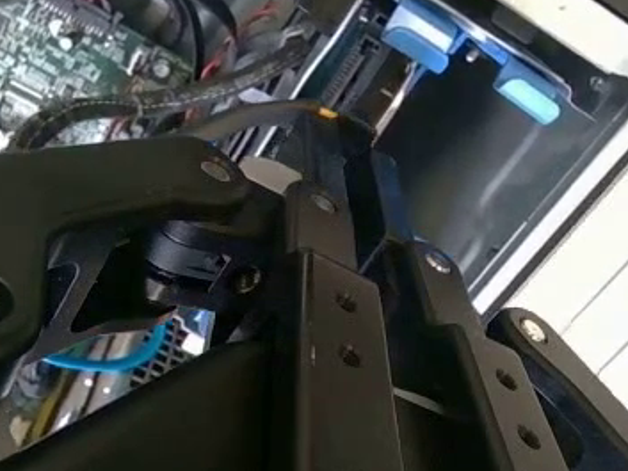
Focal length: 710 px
the point at (159, 178) distance from lens: 10.5 cm
the point at (484, 141) depth (from camera): 23.3 cm
depth at the point at (429, 160): 25.6 cm
farther from lens, the point at (370, 393) or the point at (420, 269): the point at (420, 269)
the point at (458, 443) depth estimate: 9.0 cm
distance from camera to the point at (499, 223): 20.3 cm
